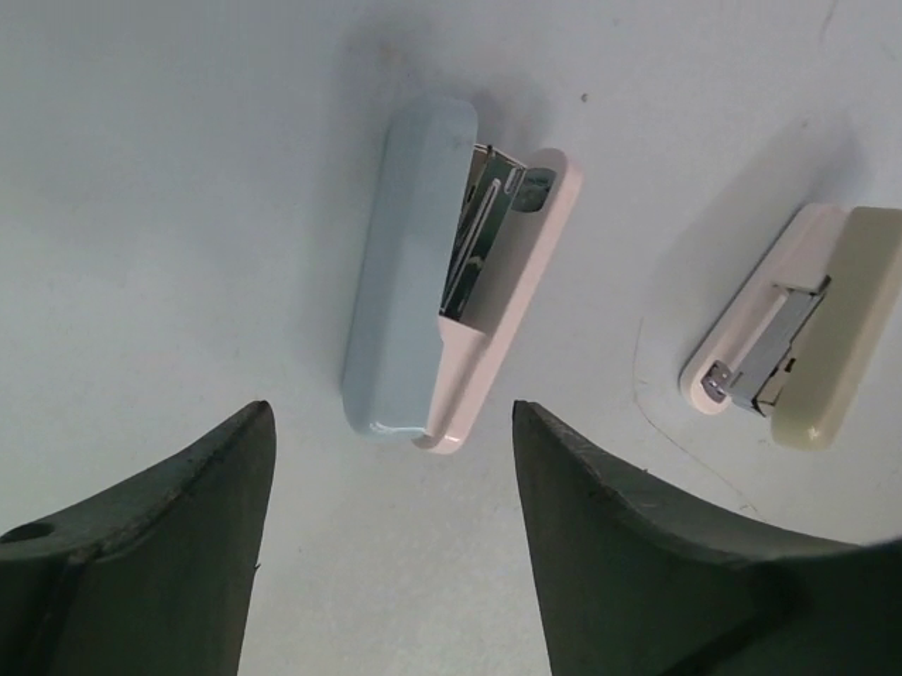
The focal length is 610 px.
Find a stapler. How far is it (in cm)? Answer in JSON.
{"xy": [472, 205], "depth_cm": 18.1}
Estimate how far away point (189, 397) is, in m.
0.187
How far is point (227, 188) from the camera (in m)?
0.174
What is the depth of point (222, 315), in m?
0.184
